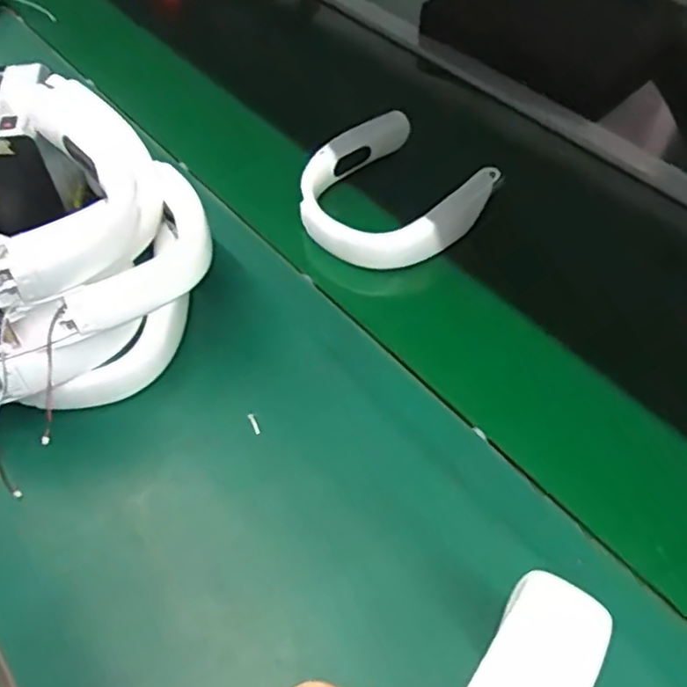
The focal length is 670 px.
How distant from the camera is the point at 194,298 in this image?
673 mm

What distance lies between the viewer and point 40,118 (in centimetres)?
61.3

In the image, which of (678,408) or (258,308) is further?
(678,408)

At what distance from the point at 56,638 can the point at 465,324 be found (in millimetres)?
493

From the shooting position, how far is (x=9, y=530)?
57.8cm

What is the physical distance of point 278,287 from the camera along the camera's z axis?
2.305ft

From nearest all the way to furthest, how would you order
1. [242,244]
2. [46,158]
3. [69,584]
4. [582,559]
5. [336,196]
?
[582,559] < [69,584] < [46,158] < [242,244] < [336,196]

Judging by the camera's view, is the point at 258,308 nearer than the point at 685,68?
Yes

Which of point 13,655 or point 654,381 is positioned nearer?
point 13,655

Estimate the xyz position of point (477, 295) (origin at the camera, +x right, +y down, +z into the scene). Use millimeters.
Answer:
(145, -53, 726)

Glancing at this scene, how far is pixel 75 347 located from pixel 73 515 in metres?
0.15

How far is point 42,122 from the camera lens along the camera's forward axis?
61.5 cm

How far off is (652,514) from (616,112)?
2.213 feet

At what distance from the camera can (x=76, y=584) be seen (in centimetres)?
56.9

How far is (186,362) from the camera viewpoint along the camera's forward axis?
2.105 ft

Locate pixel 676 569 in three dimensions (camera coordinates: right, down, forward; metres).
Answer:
(0.299, 0.204, 0.603)

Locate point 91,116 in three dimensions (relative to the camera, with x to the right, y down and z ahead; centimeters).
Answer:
(-23.7, -21.4, 63.2)

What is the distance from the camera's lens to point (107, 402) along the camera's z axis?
1.983 ft

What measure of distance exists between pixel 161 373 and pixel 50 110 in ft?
0.86

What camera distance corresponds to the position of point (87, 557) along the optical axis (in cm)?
57.6

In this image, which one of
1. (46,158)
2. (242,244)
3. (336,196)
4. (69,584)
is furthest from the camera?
(336,196)

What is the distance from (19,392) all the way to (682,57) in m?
0.90

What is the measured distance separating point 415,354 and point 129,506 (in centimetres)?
34.9
